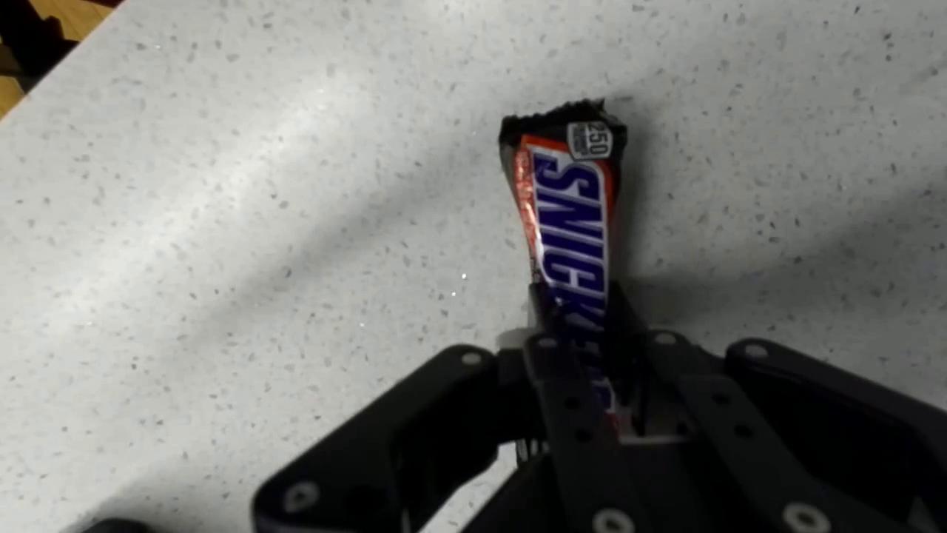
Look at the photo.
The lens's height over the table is 0.17 m.
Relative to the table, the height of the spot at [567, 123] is 0.02 m.
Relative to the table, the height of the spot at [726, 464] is 0.10 m.
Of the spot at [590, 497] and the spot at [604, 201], the spot at [590, 497] is higher.
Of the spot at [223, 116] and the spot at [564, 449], the spot at [223, 116] is lower.
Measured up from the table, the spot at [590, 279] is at 0.03 m.
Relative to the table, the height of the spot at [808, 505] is 0.11 m.
